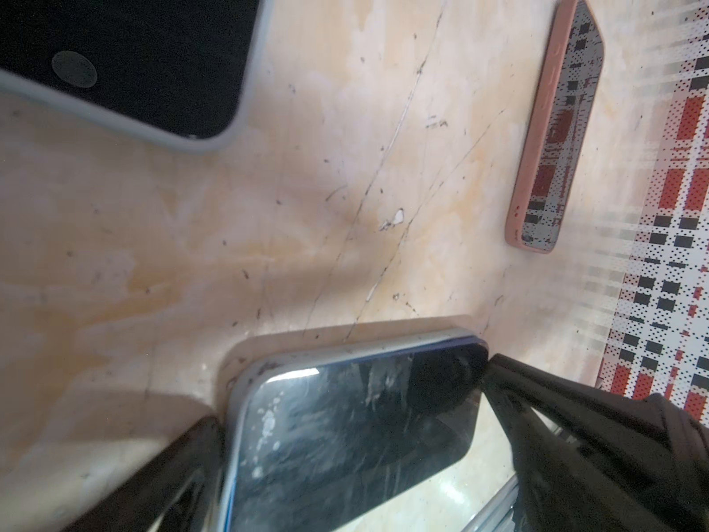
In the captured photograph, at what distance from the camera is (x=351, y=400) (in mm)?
119

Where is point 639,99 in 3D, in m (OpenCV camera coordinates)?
(0.345, -0.189, 0.347)

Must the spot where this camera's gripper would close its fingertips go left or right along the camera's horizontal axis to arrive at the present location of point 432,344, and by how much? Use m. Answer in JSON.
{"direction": "right", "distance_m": 0.036}

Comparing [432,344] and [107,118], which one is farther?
[432,344]

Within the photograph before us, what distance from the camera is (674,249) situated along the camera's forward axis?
0.519 m

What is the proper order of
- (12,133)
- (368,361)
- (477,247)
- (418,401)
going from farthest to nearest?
(477,247)
(418,401)
(368,361)
(12,133)

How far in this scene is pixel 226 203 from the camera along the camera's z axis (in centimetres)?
8.8

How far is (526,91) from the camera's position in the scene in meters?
0.178

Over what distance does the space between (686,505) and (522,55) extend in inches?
8.23

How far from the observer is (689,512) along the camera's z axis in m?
0.110

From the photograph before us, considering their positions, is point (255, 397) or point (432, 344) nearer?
point (255, 397)

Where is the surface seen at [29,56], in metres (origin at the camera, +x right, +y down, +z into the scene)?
(-0.056, -0.034, 0.054)

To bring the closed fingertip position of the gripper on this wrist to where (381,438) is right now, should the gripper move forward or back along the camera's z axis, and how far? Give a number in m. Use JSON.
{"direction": "forward", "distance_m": 0.040}

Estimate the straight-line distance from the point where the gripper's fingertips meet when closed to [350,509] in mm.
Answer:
61

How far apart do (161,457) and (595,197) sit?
1.324 feet

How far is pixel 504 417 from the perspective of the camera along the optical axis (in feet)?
0.541

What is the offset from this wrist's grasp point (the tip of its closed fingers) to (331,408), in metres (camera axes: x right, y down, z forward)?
(-0.011, 0.000, 0.019)

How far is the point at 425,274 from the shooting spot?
0.502 ft

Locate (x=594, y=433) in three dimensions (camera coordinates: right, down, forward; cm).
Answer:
(10.9, 7.1, 13.2)

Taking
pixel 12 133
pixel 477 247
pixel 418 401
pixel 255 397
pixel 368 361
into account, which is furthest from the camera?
pixel 477 247

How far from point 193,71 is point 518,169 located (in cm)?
19.0

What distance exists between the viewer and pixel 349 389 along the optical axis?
11.7cm

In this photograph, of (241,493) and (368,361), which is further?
(368,361)

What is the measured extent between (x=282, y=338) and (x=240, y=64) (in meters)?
0.078

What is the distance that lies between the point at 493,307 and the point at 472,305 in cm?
3.1

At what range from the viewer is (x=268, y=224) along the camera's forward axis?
0.097m

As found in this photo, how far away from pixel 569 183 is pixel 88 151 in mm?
272
